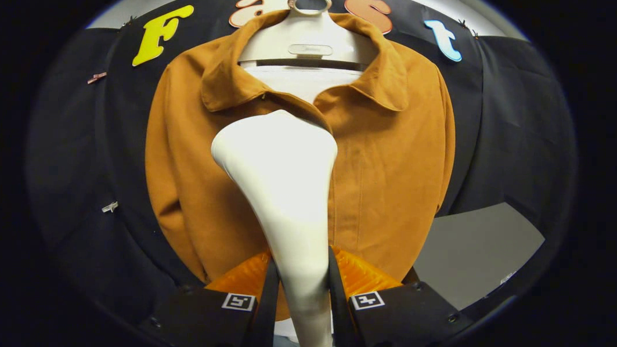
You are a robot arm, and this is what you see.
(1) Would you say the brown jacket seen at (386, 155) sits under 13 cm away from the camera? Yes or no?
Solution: no
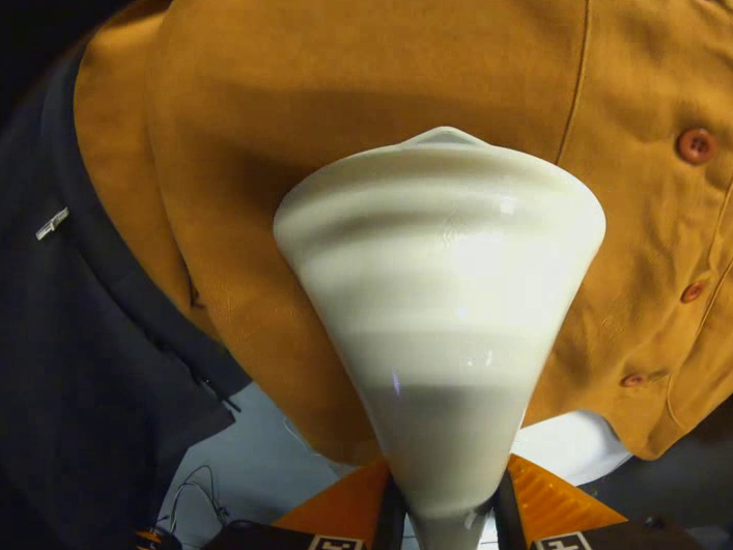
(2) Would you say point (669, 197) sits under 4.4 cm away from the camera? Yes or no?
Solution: no
